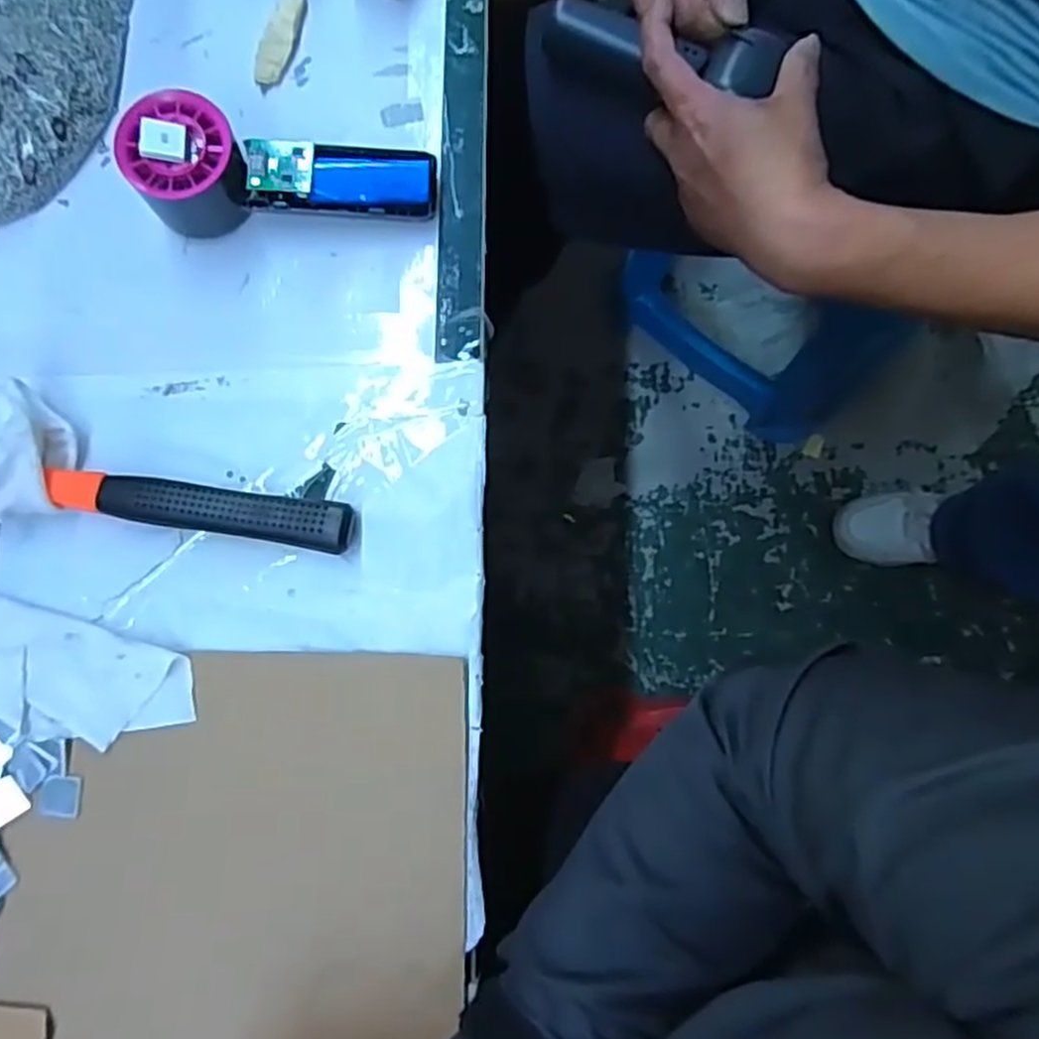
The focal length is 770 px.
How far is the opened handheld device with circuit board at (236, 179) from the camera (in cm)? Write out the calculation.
Edges: (114, 131), (434, 215)
Real size ~ 17.5 cm
Apparent size = sqrt((434 - 114)**2 + (215 - 131)**2) = 331 px
Depth = focal length * real size / apparent size = 770 * 17.5 / 331 = 40.7 cm
